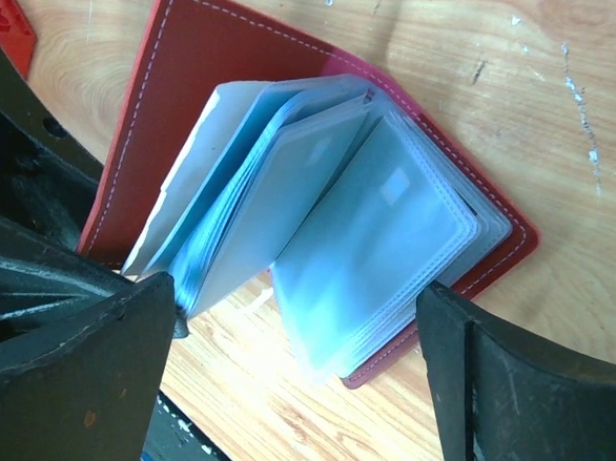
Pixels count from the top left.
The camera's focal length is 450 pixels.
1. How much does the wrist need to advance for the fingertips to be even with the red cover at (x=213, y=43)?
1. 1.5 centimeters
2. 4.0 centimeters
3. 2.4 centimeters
2
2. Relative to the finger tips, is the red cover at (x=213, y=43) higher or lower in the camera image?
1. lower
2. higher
2
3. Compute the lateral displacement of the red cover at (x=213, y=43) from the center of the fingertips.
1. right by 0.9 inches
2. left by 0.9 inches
2
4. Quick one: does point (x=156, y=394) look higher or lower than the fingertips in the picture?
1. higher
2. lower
2
